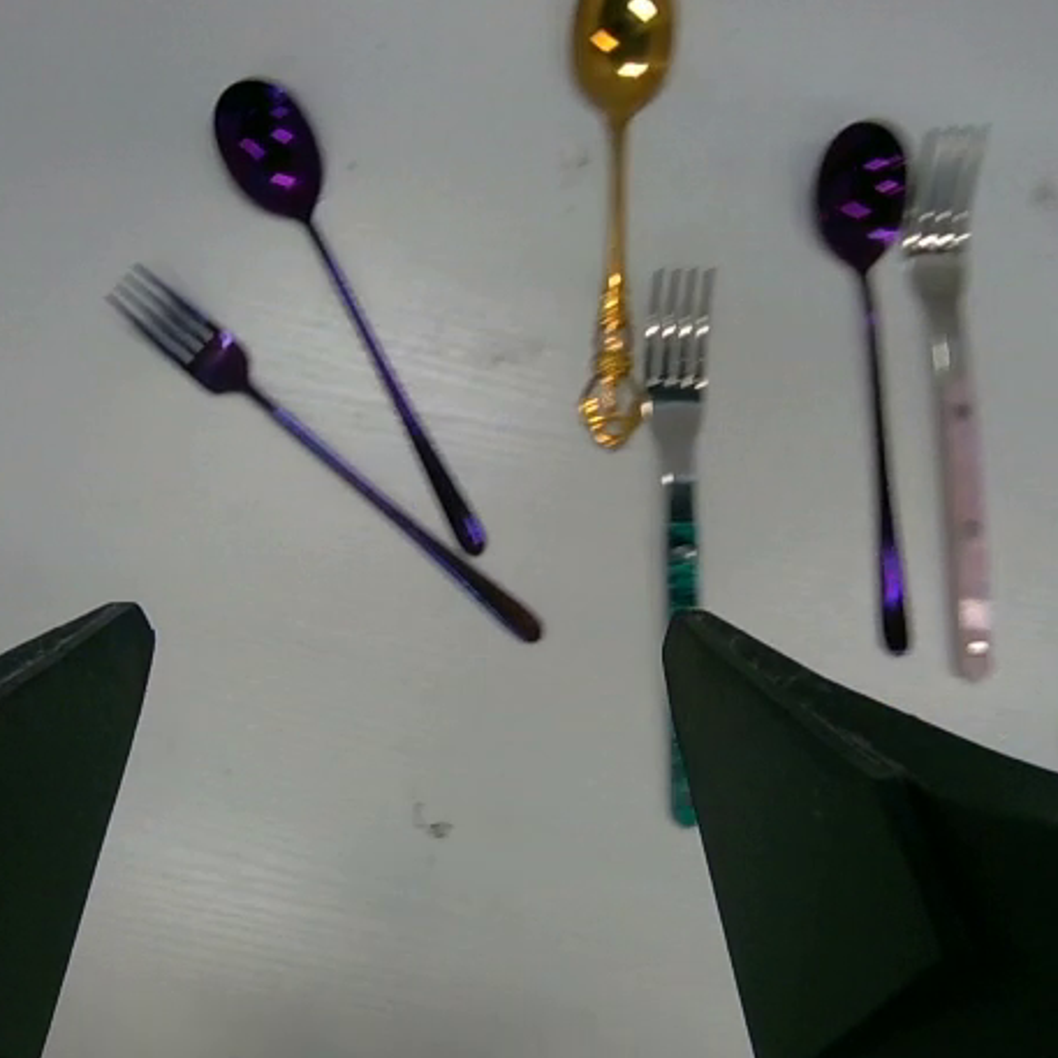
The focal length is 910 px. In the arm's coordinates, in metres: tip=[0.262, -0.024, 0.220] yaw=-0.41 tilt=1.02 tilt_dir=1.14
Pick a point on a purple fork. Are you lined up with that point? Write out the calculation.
Purple fork: at (322, 450)
Spot straight below the gripper: (415, 642)
Error right in the picture ≈ -0.037 m
Error up in the picture ≈ 0.075 m
Picture right, in the arm's axes = (cos(yaw), sin(yaw)) = (cos(-0.41), sin(-0.41)) = (0.917, -0.399)
Picture up, in the arm's axes = (-sin(yaw), cos(yaw)) = (0.399, 0.917)
Move = error right · picture right + error up · picture up = -0.037 · (0.917, -0.399) + 0.075 · (0.399, 0.917) = (-0.004, 0.084) m
New position = tip + move = (0.262, -0.024) + (-0.004, 0.084) = (0.258, 0.060) m
Length of the move = √((-0.004)² + 0.084²) = 0.084 m
Lined up (within 0.02 m)? 0.084 ≥ 0.02, so no
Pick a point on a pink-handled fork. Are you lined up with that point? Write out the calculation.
Pink-handled fork: at (957, 397)
Spot straight below the gripper: (415, 642)
Error right in the picture ≈ 0.214 m
Error up in the picture ≈ 0.095 m
Picture right, in the arm's axes = (cos(yaw), sin(yaw)) = (cos(-0.41), sin(-0.41)) = (0.917, -0.399)
Picture up, in the arm's axes = (-sin(yaw), cos(yaw)) = (0.399, 0.917)
Move = error right · picture right + error up · picture up = 0.214 · (0.917, -0.399) + 0.095 · (0.399, 0.917) = (0.234, 0.002) m
New position = tip + move = (0.262, -0.024) + (0.234, 0.002) = (0.496, -0.022) m
Length of the move = √(0.234² + 0.002²) = 0.234 m
Lined up (within 0.02 m)? 0.234 ≥ 0.02, so no
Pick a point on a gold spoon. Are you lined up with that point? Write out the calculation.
Gold spoon: at (616, 163)
Spot straight below the gripper: (415, 642)
Error right in the picture ≈ 0.082 m
Error up in the picture ≈ 0.195 m
Picture right, in the arm's axes = (cos(yaw), sin(yaw)) = (cos(-0.41), sin(-0.41)) = (0.917, -0.399)
Picture up, in the arm's axes = (-sin(yaw), cos(yaw)) = (0.399, 0.917)
Move = error right · picture right + error up · picture up = 0.082 · (0.917, -0.399) + 0.195 · (0.399, 0.917) = (0.153, 0.146) m
New position = tip + move = (0.262, -0.024) + (0.153, 0.146) = (0.415, 0.122) m
Length of the move = √(0.153² + 0.146²) = 0.211 m
Lined up (within 0.02 m)? 0.211 ≥ 0.02, so no
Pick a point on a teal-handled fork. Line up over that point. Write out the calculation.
Teal-handled fork: at (679, 487)
Spot straight below the gripper: (415, 642)
Error right in the picture ≈ 0.104 m
Error up in the picture ≈ 0.060 m
Picture right, in the arm's axes = (cos(yaw), sin(yaw)) = (cos(-0.41), sin(-0.41)) = (0.917, -0.399)
Picture up, in the arm's axes = (-sin(yaw), cos(yaw)) = (0.399, 0.917)
Move = error right · picture right + error up · picture up = 0.104 · (0.917, -0.399) + 0.060 · (0.399, 0.917) = (0.119, 0.014) m
New position = tip + move = (0.262, -0.024) + (0.119, 0.014) = (0.381, -0.010) m
Length of the move = √(0.119² + 0.014²) = 0.120 m
Lined up to begin with (within 0.02 m)? 0.120 ≥ 0.02, so no
